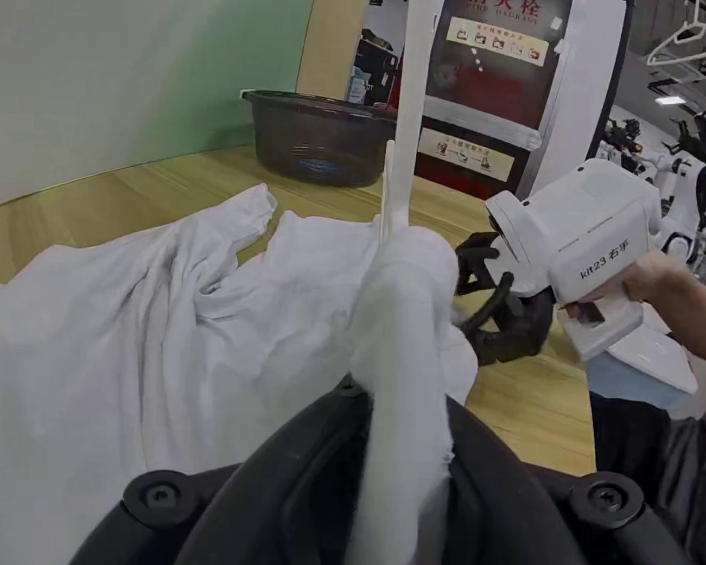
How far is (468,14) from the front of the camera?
3.016 ft

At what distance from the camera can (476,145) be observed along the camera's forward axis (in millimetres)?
1204

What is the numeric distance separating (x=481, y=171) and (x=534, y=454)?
1314mm

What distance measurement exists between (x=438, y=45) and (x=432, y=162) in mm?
551

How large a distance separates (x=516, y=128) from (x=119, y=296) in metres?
1.418

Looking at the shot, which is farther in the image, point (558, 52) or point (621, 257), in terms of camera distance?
point (558, 52)

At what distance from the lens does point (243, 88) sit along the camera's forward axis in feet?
2.079

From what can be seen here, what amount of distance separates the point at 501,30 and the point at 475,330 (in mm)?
1382

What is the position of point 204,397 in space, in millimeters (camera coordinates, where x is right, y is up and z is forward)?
(-102, -82, 193)

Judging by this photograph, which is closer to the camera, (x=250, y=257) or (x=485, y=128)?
(x=250, y=257)

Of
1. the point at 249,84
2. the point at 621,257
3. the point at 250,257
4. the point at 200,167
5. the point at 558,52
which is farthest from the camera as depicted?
the point at 558,52

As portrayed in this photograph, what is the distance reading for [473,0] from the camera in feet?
2.870

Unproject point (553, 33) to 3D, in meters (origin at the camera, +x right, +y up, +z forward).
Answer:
(0.828, 1.015, 0.803)

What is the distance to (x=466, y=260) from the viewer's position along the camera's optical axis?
26.2 centimetres

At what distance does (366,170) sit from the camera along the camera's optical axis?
592 millimetres

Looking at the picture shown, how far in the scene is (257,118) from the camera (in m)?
0.532

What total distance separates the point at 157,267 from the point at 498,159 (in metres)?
1.347

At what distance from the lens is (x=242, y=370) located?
21.6cm

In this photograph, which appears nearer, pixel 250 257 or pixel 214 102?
pixel 250 257

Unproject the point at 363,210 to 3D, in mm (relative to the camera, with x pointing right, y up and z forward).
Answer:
(18, 123, 518)

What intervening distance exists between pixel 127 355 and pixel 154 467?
0.091 metres

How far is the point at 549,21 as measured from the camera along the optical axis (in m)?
0.784

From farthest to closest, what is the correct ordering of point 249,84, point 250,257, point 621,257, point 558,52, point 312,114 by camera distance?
point 558,52
point 249,84
point 312,114
point 250,257
point 621,257
